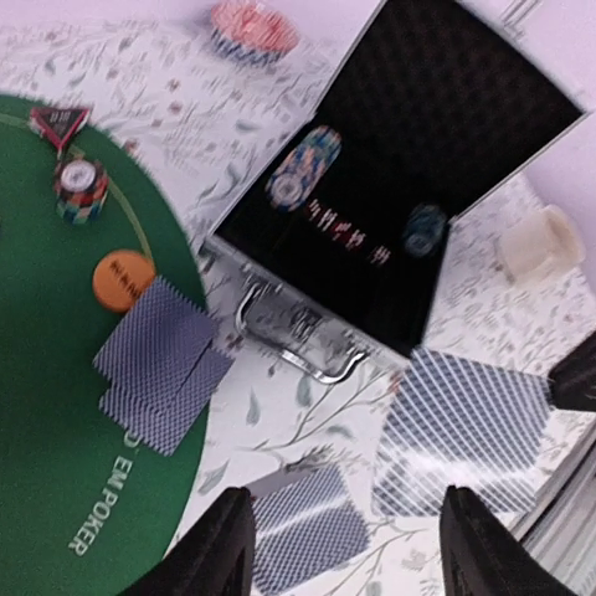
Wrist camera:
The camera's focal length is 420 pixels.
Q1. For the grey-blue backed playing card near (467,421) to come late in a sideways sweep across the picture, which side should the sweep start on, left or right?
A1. left

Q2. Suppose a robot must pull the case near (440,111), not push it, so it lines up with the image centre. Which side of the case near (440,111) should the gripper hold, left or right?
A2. left

